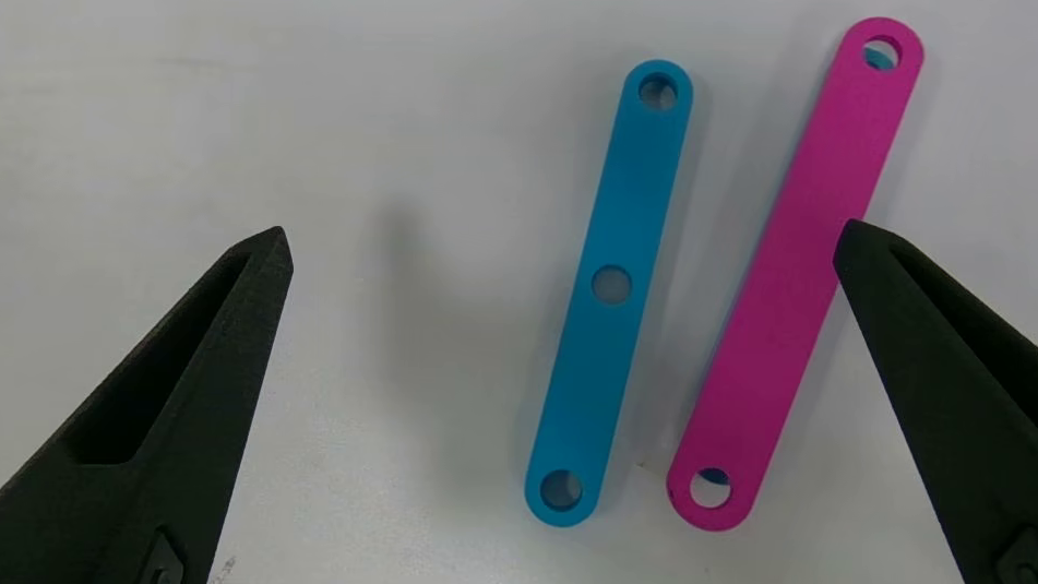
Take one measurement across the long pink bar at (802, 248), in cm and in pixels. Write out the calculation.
Physical size ~ 13.0 cm
Edge pixels: (696, 525), (891, 20)
Apparent size = sqrt((891 - 696)**2 + (525 - 20)**2) = 541 px
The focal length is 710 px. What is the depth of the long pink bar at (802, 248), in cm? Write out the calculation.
Depth = focal length * physical size / apparent size = 710 * 13.0 / 541 = 17.1 cm
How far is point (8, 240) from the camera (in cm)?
19.2
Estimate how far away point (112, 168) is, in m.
0.193
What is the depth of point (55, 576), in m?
0.066
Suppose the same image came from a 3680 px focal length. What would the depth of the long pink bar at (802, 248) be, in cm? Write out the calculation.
Depth = focal length * physical size / apparent size = 3680 * 13.0 / 541 = 88.4 cm
